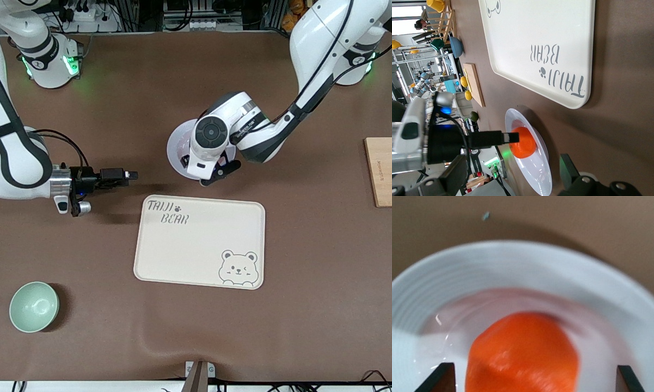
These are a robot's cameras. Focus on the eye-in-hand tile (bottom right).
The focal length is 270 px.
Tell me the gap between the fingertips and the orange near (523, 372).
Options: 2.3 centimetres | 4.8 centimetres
2.3 centimetres

